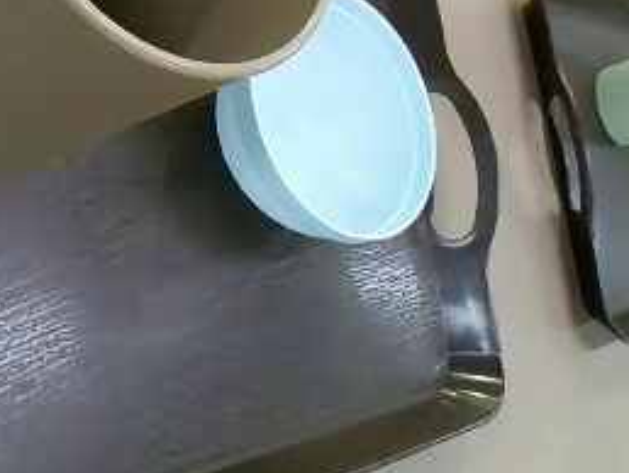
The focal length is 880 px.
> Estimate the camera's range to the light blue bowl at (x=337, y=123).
about 379 mm
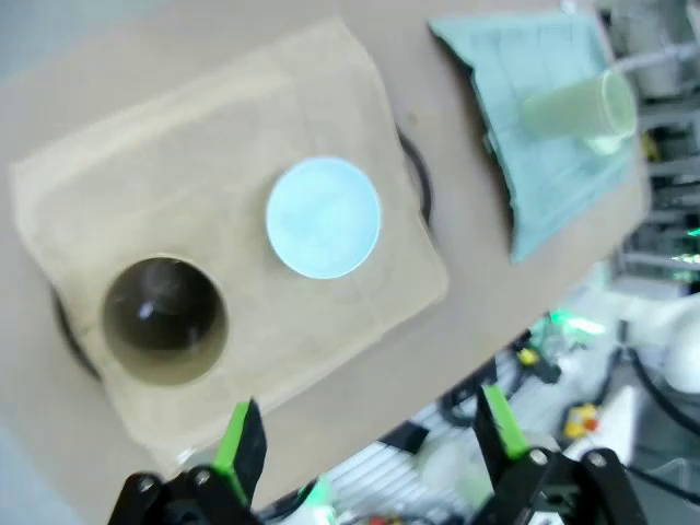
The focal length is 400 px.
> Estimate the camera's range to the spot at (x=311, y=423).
about 459 mm
